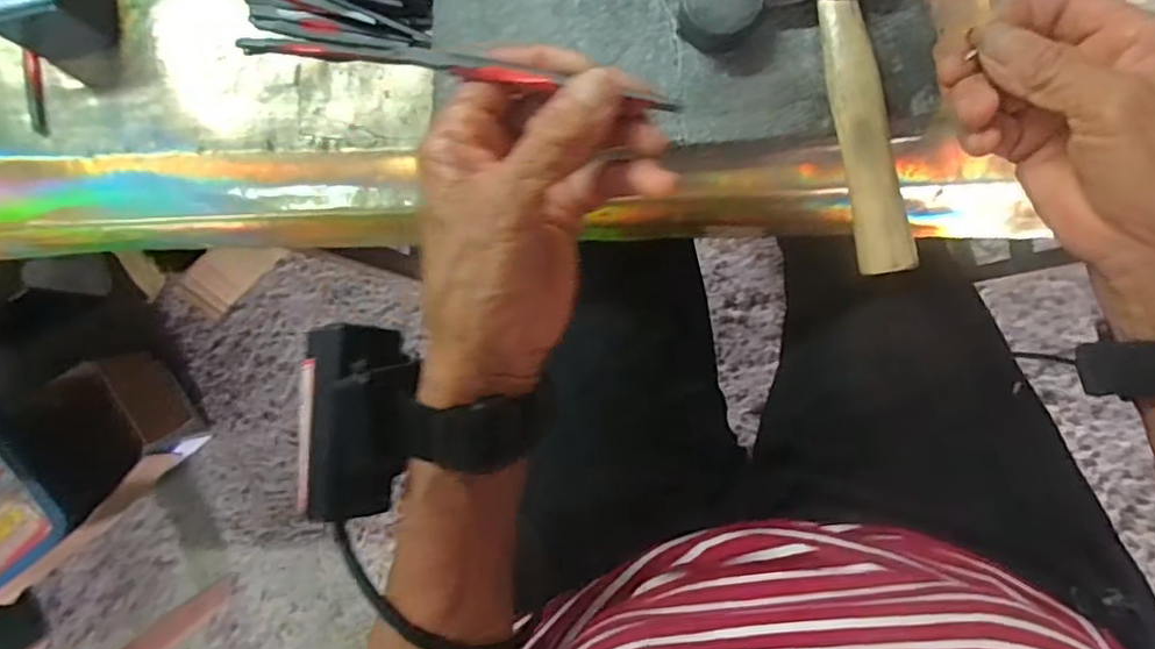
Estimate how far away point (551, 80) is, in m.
0.231
